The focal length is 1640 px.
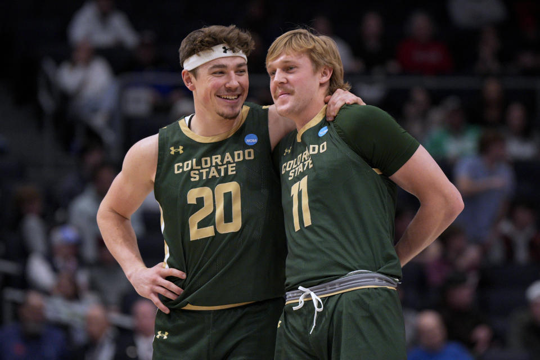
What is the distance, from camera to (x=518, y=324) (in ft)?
56.1

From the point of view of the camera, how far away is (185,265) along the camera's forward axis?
9.09m

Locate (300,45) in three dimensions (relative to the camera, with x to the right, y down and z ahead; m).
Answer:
(0.15, -0.69, 8.38)

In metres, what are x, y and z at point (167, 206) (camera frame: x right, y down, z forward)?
(-0.58, 0.15, 9.21)

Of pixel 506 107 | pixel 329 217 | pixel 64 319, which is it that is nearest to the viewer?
pixel 329 217

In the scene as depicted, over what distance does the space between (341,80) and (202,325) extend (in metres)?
1.54

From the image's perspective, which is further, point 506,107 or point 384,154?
point 506,107

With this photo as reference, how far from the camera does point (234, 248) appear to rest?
8885 millimetres

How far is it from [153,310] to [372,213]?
8.95m

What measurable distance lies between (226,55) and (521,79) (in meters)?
14.2

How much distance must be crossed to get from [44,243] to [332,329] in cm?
1256

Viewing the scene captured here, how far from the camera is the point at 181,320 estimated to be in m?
9.05

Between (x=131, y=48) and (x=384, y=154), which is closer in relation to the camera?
(x=384, y=154)

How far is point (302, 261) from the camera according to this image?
801 cm

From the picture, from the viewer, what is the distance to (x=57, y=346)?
17046 millimetres

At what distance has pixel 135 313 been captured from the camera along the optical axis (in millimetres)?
16877

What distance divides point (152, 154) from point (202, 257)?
733 mm

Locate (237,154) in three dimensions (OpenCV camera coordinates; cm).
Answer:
(-18, -14, 912)

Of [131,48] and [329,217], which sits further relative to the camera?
[131,48]

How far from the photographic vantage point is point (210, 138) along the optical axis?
30.3ft

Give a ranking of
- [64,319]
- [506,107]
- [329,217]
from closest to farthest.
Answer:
1. [329,217]
2. [64,319]
3. [506,107]

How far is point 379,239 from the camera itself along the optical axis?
786 cm

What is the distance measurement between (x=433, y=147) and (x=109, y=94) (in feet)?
14.9
